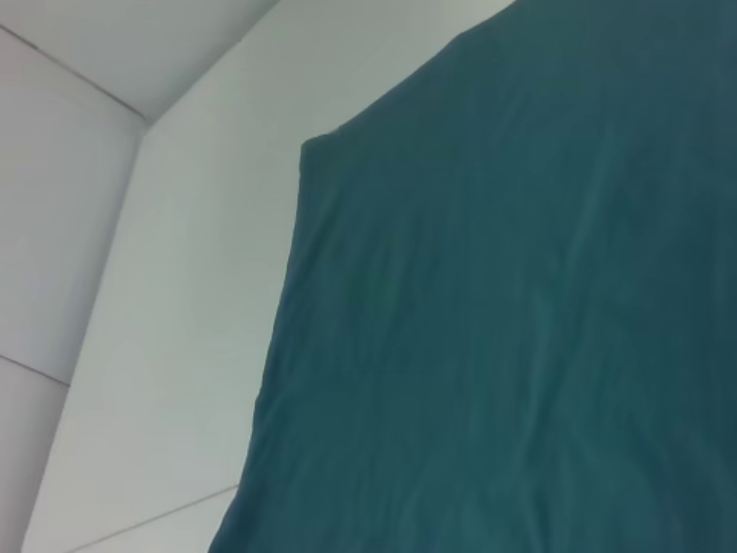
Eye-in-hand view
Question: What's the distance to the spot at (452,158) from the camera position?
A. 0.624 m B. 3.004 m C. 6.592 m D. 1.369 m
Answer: A. 0.624 m

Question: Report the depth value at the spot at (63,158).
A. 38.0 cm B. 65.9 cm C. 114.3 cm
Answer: C. 114.3 cm

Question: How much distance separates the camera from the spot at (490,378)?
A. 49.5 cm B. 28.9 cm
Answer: A. 49.5 cm

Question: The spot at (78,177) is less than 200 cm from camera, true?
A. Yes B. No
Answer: A. Yes

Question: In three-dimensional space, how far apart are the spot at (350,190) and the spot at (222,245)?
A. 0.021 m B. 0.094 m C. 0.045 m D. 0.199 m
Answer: D. 0.199 m

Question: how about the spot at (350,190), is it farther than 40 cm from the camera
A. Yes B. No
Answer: A. Yes

